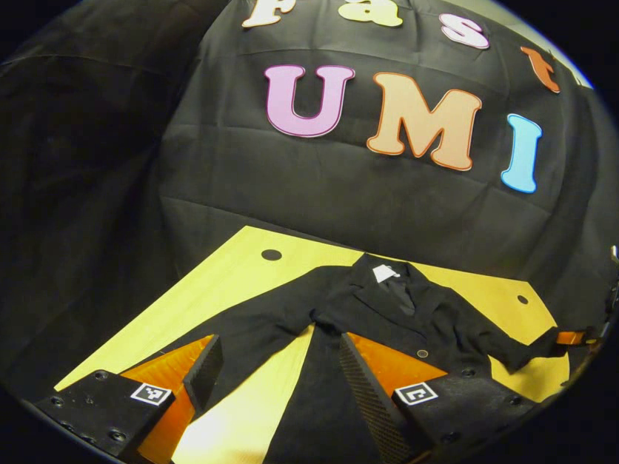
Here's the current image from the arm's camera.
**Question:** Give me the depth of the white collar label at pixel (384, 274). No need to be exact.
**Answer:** ~527 mm

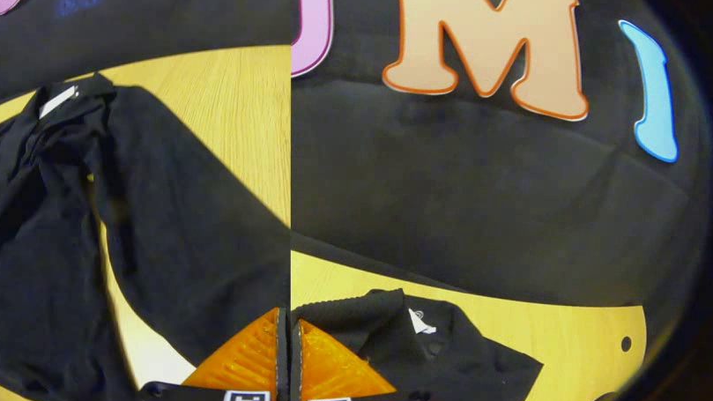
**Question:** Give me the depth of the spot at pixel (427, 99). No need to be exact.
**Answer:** ~419 mm

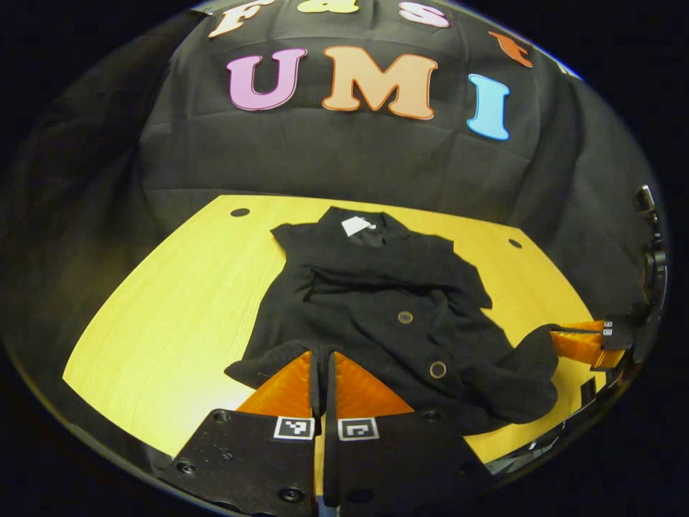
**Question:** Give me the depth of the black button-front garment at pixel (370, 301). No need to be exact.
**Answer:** ~293 mm

